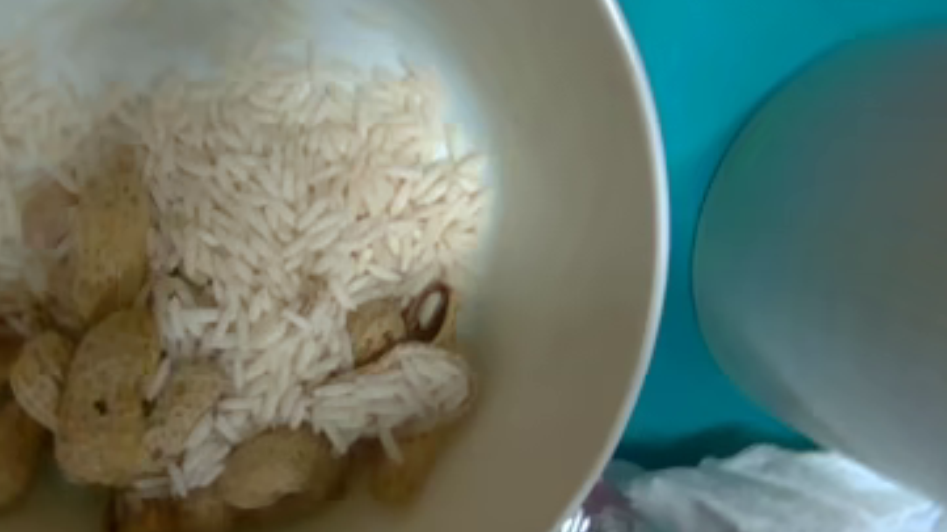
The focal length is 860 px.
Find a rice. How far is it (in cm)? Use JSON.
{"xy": [313, 171], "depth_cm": 13.5}
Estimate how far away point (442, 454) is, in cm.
13.5
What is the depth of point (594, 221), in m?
0.113
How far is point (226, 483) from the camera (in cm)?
13.4
